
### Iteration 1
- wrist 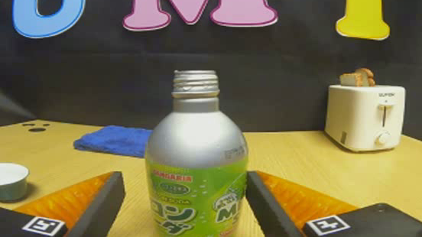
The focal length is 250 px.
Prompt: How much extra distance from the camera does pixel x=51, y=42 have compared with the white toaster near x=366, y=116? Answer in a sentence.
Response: From the viewpoint, pixel x=51, y=42 is farther than the white toaster near x=366, y=116 by approximately 0.14m.


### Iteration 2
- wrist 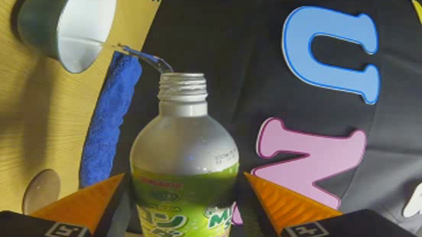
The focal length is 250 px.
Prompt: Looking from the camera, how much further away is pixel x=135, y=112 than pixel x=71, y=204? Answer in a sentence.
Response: Pixel x=135, y=112 is farther from the camera than pixel x=71, y=204 by 0.42m.

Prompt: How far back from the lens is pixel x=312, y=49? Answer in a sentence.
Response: Pixel x=312, y=49 appears at a camera distance of 0.54m.

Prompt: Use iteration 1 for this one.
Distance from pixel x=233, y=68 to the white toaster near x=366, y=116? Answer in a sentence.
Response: The estimated distance from pixel x=233, y=68 to the white toaster near x=366, y=116 is 0.31m.


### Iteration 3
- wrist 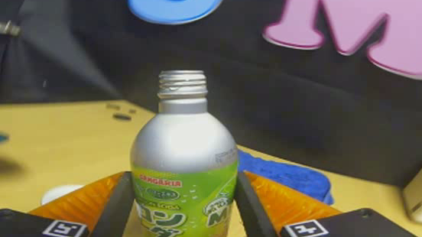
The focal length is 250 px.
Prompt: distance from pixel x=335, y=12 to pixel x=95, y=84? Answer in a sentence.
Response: The straight-line distance between pixel x=335, y=12 and pixel x=95, y=84 is 0.65m.


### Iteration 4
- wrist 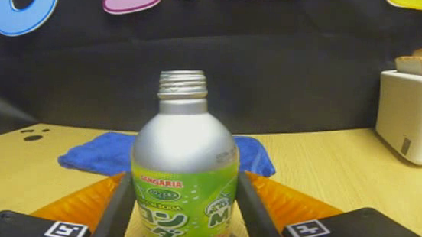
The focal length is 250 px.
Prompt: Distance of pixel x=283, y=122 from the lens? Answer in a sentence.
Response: The distance between the lens and pixel x=283, y=122 is 0.49m.

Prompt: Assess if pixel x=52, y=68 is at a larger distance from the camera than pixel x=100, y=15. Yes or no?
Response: Yes.

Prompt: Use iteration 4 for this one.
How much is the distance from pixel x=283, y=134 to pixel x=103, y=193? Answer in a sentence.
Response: Taking depth into account, pixel x=283, y=134 and pixel x=103, y=193 are 0.42m apart.

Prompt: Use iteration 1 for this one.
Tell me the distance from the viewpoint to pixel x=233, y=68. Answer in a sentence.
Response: Seen from the camera, pixel x=233, y=68 lies at a depth of 0.55m.


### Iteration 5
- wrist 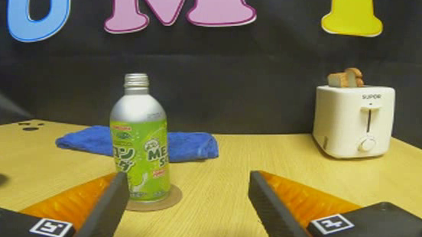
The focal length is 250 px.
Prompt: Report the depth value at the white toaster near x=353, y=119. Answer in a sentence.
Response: The distance between the lens and the white toaster near x=353, y=119 is 0.36m.

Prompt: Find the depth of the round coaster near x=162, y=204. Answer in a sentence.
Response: The round coaster near x=162, y=204 appears at a camera distance of 0.27m.


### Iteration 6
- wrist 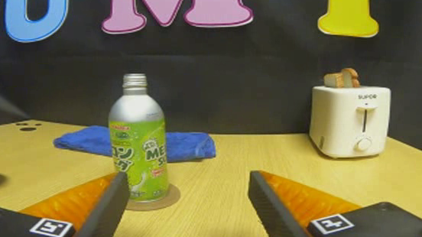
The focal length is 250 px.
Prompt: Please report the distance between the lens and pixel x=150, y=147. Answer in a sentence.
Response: By my estimate, pixel x=150, y=147 is 0.25m from the camera.

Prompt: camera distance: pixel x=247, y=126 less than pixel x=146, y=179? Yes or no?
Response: No.

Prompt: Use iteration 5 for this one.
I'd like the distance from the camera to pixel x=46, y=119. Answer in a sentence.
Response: The distance between the lens and pixel x=46, y=119 is 0.63m.

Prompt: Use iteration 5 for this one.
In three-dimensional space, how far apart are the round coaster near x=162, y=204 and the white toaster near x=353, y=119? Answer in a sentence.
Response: Going straight from the round coaster near x=162, y=204 to the white toaster near x=353, y=119 covers 0.32m.

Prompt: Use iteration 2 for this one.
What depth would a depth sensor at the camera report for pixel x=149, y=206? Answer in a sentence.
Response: The camera's distance to pixel x=149, y=206 comes out to 0.13m.

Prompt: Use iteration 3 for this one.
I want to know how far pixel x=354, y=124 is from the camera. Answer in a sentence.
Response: The photo places pixel x=354, y=124 at a depth of 0.46m.

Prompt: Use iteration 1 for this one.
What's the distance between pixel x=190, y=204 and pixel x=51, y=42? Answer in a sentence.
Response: Measured point to point, pixel x=190, y=204 and pixel x=51, y=42 are 0.63m apart.

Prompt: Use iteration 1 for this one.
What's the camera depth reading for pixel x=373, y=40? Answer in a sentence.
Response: The z-distance from the camera to pixel x=373, y=40 is 0.50m.

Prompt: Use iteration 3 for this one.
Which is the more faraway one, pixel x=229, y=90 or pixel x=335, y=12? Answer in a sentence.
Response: Seen from the camera, of pixel x=229, y=90 and pixel x=335, y=12 the further one is pixel x=229, y=90.

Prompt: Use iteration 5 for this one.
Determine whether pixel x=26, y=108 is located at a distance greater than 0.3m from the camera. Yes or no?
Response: Yes.

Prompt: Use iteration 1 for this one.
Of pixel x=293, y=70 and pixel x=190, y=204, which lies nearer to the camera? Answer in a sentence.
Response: Comparing pixel x=293, y=70 and pixel x=190, y=204, the smaller distance from the camera belongs to pixel x=190, y=204.

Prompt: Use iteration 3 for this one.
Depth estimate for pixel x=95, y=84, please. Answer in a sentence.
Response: The camera sees pixel x=95, y=84 at a depth of 0.65m.

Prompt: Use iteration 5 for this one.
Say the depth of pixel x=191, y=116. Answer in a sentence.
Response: The z-distance from the camera to pixel x=191, y=116 is 0.58m.

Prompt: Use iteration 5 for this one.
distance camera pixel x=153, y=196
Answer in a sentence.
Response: The range from the camera to pixel x=153, y=196 is 0.26m.

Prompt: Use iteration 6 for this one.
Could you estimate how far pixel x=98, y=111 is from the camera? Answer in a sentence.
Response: The camera sees pixel x=98, y=111 at a depth of 0.61m.

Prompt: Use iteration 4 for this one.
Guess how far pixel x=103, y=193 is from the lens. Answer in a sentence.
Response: The distance from the camera to pixel x=103, y=193 is 0.12m.

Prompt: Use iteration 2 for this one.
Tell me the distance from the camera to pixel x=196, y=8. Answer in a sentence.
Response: Relative to the camera, pixel x=196, y=8 sits at a depth of 0.55m.

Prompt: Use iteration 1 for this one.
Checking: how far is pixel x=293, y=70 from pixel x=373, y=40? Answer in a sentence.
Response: distance from pixel x=293, y=70 to pixel x=373, y=40 is roughly 0.25m

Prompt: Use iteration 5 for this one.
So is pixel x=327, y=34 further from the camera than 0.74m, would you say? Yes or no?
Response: No.

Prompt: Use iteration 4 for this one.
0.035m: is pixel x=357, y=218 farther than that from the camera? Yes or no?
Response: Yes.

